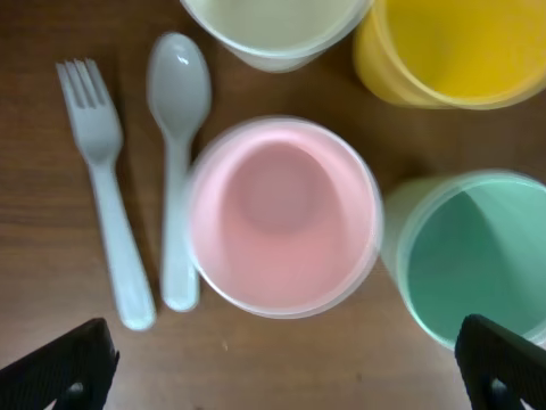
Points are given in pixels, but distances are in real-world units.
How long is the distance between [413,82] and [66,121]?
193 millimetres

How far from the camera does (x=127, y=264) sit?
228 mm

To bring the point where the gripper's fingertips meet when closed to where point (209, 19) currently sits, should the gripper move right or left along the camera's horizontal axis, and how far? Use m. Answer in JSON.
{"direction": "left", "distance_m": 0.027}

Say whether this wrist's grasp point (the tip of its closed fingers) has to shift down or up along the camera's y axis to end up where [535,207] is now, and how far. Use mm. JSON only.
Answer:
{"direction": "up", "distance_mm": 33}

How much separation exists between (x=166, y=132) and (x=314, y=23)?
106 millimetres

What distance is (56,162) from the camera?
0.224 metres

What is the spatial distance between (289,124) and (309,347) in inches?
6.38

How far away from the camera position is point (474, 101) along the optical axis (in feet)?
0.443

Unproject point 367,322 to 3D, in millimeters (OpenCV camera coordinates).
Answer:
(62, 77, 238)

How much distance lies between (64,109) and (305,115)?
14.1cm

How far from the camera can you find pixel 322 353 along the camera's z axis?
242 mm

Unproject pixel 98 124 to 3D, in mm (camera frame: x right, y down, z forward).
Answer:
(-99, -46, 215)

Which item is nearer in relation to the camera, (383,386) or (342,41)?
(342,41)

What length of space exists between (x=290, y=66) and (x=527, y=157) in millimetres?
157

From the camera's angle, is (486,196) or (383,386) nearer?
(486,196)

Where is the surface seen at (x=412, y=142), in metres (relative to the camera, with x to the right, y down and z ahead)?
(0.085, -0.038, 0.221)

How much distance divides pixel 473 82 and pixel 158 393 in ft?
0.850

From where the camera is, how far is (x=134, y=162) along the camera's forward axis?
0.735 ft

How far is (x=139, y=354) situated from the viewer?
242mm

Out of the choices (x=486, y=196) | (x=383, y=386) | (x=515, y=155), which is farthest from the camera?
(x=383, y=386)

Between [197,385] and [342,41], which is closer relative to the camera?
[342,41]

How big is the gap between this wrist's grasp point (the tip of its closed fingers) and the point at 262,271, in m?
0.076

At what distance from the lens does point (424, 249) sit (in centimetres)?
22.6

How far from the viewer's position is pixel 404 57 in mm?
213

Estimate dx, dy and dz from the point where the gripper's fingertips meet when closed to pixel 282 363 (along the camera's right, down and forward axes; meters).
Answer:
(0.003, 0.071, 0.148)

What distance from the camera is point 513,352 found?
0.071 metres

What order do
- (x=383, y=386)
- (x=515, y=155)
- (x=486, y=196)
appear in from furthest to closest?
(x=383, y=386) → (x=515, y=155) → (x=486, y=196)
